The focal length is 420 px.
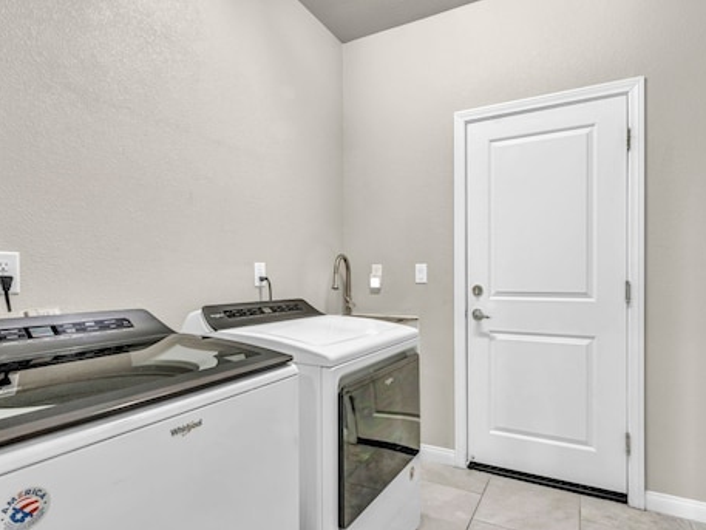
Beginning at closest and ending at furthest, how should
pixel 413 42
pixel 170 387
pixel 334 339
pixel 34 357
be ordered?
pixel 170 387, pixel 34 357, pixel 334 339, pixel 413 42

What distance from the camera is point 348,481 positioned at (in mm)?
1291

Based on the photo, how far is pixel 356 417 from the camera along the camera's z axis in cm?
134

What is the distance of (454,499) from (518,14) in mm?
2626

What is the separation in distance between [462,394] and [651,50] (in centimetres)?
202

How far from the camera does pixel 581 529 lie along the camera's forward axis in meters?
1.78

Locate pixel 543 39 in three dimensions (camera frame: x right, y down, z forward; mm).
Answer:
(1034, -1215, 2244)

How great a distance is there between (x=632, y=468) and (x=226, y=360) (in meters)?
2.05

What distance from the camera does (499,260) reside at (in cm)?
233

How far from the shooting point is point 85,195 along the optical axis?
1.46 meters

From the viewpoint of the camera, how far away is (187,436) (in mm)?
860

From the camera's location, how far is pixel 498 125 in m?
2.35

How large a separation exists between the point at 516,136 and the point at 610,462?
5.86ft

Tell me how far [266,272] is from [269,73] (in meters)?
1.03

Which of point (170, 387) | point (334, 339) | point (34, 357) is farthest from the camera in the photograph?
point (334, 339)

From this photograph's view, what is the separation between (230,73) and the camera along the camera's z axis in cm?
201

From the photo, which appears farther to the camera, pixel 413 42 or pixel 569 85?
pixel 413 42

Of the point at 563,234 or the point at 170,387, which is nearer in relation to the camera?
the point at 170,387

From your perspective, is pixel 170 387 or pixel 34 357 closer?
pixel 170 387

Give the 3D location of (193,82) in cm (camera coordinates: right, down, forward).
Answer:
(-66, -76, 183)

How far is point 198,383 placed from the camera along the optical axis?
92 centimetres

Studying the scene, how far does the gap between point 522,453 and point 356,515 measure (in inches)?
52.7

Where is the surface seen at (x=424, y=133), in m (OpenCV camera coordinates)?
(0.45, -0.81, 2.60)
